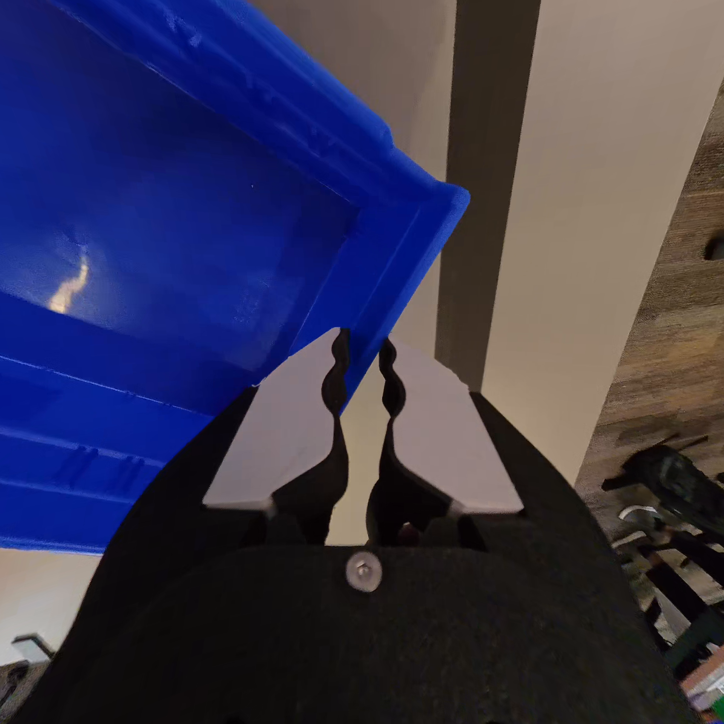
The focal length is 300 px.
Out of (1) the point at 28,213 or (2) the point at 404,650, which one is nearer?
(2) the point at 404,650

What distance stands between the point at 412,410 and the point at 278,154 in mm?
158

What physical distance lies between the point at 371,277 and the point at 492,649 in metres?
0.14

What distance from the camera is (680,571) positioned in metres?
2.52

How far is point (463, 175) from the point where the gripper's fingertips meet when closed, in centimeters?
13.5

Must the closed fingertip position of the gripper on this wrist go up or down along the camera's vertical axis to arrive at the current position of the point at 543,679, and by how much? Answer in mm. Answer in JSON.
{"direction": "down", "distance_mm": 52}

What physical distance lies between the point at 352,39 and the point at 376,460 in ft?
0.96

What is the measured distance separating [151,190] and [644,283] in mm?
366

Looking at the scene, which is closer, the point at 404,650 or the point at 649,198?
the point at 404,650

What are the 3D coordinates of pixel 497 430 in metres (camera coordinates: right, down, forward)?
(0.036, 0.018, 0.080)

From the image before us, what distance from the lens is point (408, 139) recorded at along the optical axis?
7.04 inches

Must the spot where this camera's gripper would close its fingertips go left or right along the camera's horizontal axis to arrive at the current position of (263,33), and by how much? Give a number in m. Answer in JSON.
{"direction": "left", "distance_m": 0.029}

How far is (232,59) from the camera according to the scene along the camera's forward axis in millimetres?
101

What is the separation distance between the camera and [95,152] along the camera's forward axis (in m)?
0.15

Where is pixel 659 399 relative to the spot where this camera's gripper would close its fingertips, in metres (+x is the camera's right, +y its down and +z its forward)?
(1.446, 0.192, 1.333)

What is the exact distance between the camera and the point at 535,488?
0.218ft

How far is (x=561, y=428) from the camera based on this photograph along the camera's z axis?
1.059 feet

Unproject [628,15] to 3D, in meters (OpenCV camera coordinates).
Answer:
(0.151, -0.196, 0.172)

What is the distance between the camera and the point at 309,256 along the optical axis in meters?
0.19

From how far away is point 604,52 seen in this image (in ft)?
0.58

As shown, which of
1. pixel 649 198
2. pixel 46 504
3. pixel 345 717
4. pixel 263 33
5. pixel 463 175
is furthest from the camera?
pixel 649 198

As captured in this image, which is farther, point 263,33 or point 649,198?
point 649,198

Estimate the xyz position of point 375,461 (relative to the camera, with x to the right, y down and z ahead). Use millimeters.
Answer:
(13, 96, 292)

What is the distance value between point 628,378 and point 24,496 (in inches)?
71.96

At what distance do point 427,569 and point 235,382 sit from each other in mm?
202

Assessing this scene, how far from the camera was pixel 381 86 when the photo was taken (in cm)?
16.5

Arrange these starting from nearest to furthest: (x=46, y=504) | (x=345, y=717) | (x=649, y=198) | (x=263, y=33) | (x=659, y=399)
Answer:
(x=345, y=717) → (x=263, y=33) → (x=46, y=504) → (x=649, y=198) → (x=659, y=399)
